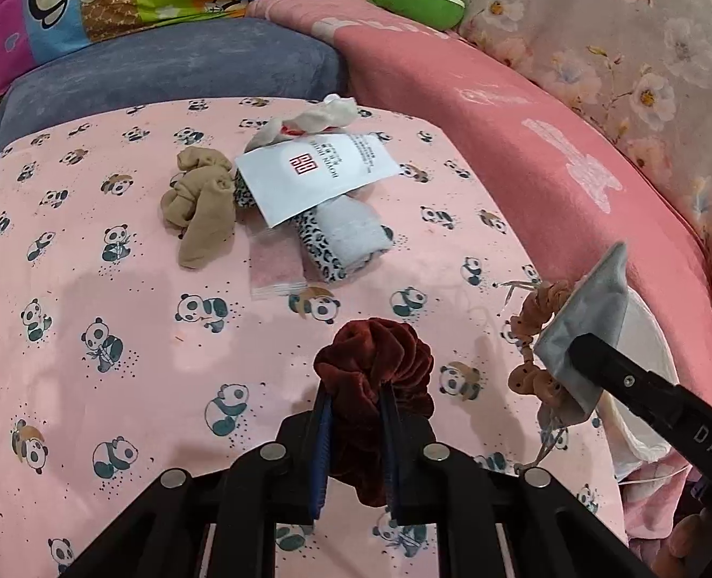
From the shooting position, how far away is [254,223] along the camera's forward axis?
0.236 metres

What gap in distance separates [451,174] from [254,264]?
0.857 ft

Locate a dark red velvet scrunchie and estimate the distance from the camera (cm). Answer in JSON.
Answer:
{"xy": [375, 366], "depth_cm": 11.0}

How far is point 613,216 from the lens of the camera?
15.70 inches

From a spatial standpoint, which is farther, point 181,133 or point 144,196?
point 181,133

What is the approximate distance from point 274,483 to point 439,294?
0.686 ft

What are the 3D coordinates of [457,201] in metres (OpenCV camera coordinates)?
(0.107, -0.093, 0.333)

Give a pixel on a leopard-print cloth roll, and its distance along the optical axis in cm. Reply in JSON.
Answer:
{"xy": [344, 237], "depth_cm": 20.9}

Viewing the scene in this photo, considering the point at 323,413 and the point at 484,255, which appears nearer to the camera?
the point at 323,413

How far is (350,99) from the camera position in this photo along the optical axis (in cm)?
21.7

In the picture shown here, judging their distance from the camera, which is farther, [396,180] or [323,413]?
[396,180]

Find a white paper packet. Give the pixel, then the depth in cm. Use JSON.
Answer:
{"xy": [318, 173], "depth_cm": 21.5}

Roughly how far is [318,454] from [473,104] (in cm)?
54.1

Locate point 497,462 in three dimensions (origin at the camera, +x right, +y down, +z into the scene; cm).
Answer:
(9.7, 11.8, 19.0)

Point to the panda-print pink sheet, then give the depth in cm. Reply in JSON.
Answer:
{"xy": [80, 329], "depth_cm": 16.0}

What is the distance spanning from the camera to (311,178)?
0.213 m

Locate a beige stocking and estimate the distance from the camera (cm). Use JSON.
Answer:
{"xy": [200, 211], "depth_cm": 18.2}

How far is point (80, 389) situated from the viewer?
142 mm

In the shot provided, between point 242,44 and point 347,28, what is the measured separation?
22.5cm

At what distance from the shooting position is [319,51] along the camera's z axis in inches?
22.14

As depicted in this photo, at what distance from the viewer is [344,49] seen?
1.850ft

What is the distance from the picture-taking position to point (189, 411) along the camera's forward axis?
0.525 ft
